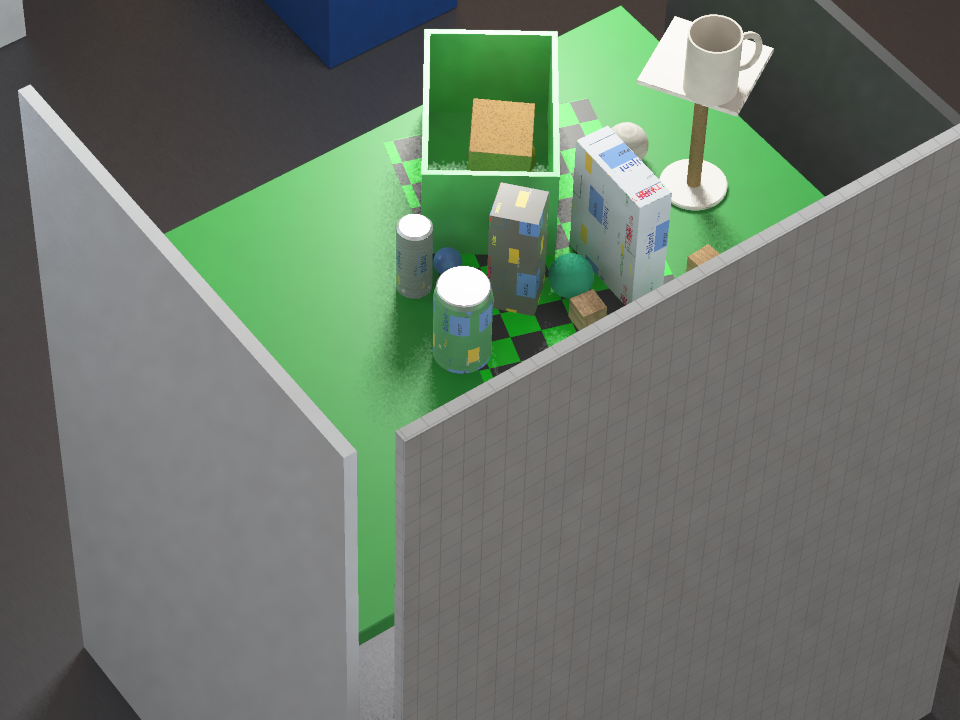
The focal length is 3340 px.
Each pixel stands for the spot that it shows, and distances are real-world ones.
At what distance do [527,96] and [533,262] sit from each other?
1.371ft

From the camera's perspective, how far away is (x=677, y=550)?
4589 millimetres

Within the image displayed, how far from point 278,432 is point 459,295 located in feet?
1.561

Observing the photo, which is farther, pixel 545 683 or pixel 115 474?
pixel 115 474

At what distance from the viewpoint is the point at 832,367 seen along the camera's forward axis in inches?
177.85

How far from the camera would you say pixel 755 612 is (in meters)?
4.868

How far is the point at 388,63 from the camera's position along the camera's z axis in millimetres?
6481

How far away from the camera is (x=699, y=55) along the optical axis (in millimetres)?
4725

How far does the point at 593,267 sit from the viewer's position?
492.3 cm

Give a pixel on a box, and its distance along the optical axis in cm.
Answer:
[518,247], 476.4 cm

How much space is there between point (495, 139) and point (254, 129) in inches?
59.20

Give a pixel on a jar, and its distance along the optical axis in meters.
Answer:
(462, 320), 4.699 meters

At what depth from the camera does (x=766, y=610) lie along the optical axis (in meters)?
4.887

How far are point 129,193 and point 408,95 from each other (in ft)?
1.916

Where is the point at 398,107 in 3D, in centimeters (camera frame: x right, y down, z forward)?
(-15.6, -48.5, 640.4)

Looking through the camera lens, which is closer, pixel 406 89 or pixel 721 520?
pixel 721 520

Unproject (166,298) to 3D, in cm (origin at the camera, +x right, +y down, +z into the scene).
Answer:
(-41.8, -8.2, 444.9)

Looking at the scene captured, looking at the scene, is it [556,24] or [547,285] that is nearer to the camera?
[547,285]

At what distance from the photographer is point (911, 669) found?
536.0 cm
